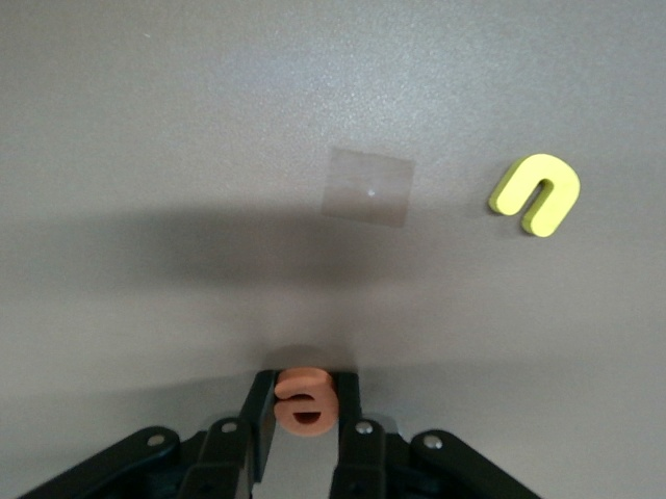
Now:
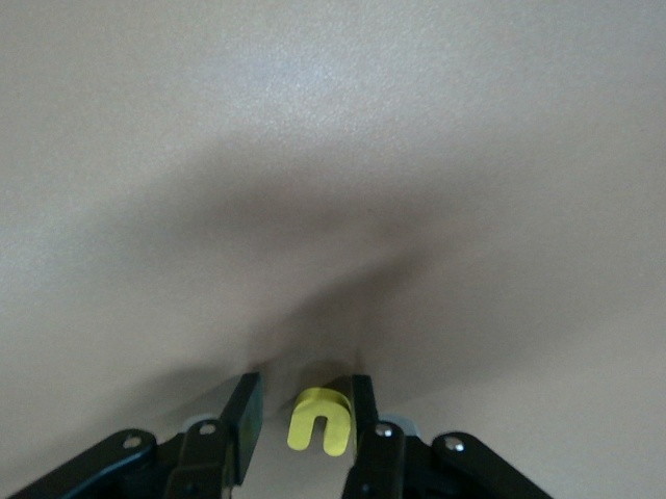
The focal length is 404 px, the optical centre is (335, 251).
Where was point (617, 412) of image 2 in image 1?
out of view
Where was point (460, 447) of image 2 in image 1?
on the gripper
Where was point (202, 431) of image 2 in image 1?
on the gripper
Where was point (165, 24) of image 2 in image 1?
out of view
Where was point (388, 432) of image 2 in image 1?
on the gripper
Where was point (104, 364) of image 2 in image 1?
[310, 29]
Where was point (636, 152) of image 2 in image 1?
out of view
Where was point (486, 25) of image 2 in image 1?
out of view
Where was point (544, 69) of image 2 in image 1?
out of view
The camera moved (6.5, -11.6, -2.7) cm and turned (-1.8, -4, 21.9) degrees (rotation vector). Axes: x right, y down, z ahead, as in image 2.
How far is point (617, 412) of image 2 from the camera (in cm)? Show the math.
Same point in image 1: out of view, so can't triangulate
Depth ≈ 16.3 cm
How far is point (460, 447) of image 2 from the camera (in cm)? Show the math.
Same point in image 1: it moves with the camera, so can't triangulate
Depth ≈ 10.5 cm
